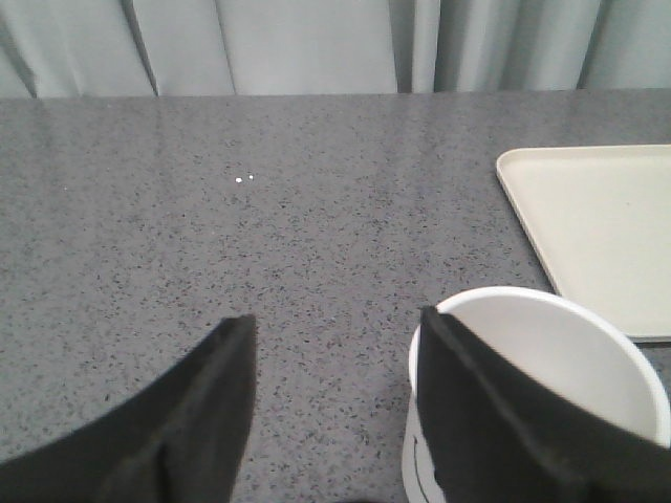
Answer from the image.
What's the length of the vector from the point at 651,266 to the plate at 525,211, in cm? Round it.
9 centimetres
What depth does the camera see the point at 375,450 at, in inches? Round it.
10 inches
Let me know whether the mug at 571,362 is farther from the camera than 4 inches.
yes
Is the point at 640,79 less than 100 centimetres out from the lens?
yes
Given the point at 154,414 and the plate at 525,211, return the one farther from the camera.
the plate at 525,211
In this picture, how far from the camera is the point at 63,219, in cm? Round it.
41 centimetres
